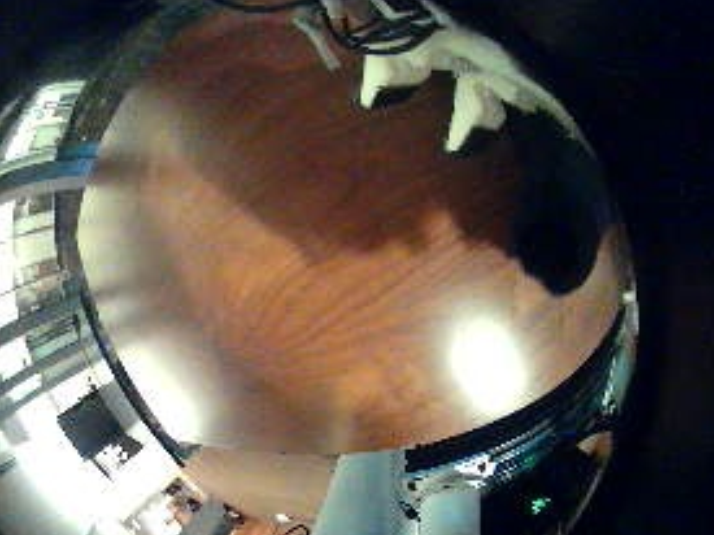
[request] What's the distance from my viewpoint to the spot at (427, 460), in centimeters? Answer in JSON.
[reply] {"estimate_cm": 19.1}
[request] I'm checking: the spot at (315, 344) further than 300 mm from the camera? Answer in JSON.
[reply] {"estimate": false}
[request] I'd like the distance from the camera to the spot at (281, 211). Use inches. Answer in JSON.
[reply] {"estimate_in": 4.6}
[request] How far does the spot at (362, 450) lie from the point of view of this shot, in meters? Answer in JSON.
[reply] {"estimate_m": 0.128}
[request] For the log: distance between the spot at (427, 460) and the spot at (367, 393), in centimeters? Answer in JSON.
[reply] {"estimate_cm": 21.2}
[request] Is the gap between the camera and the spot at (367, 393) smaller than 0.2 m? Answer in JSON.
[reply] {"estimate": true}
